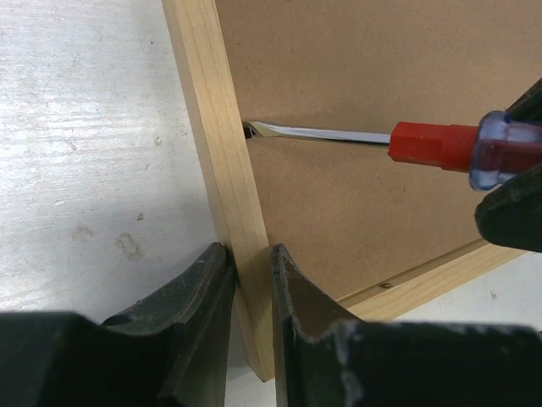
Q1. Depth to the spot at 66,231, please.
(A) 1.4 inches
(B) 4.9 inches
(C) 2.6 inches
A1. B

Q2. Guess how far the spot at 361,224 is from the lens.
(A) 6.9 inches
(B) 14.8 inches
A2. A

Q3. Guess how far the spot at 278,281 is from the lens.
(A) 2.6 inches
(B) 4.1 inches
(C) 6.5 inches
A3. B

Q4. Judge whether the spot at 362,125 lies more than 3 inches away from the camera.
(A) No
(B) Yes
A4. B

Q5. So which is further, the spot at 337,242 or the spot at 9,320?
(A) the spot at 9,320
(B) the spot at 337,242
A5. B

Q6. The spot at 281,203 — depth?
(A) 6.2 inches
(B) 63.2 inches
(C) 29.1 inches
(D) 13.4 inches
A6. A

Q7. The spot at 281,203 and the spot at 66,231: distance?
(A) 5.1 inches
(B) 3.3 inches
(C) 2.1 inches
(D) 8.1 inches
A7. B

